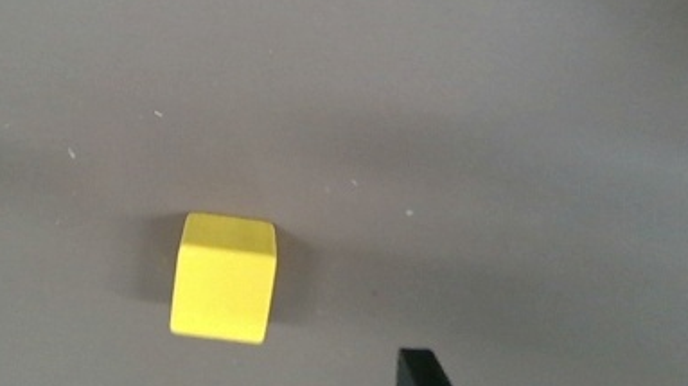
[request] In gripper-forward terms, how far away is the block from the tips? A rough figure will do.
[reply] 185 millimeters
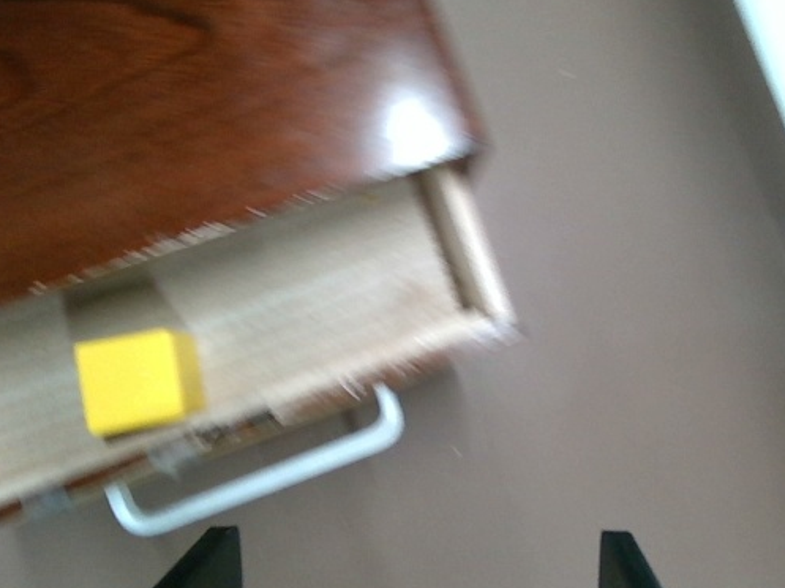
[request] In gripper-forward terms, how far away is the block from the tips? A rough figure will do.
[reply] 164 millimeters
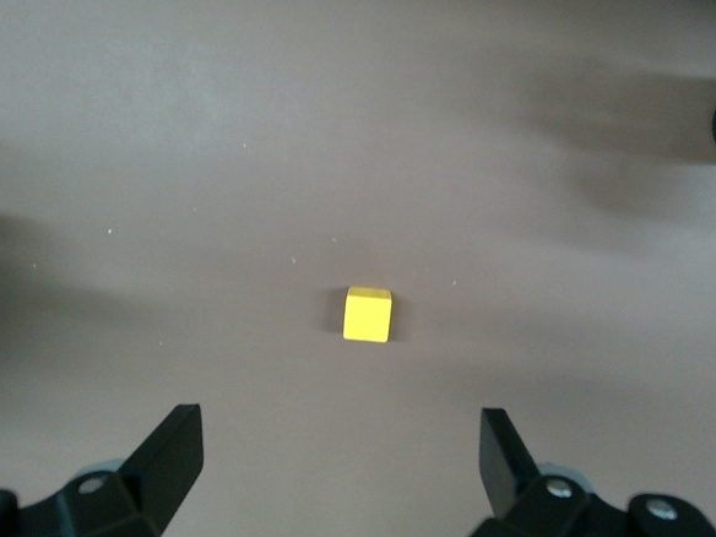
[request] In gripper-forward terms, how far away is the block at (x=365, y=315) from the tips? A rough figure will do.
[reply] 356 millimeters
